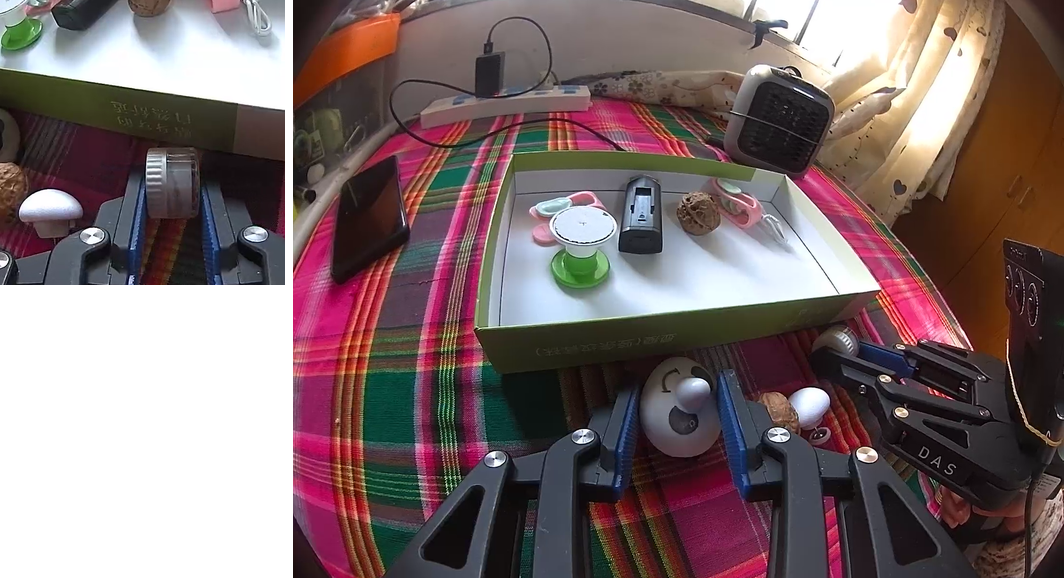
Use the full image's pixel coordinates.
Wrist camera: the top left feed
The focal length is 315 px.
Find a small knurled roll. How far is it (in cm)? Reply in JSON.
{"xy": [172, 184], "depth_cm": 10.3}
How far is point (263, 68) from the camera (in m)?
0.163
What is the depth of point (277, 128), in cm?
11.2
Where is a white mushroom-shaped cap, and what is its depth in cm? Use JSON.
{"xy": [49, 208], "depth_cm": 10.5}
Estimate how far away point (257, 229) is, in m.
0.080
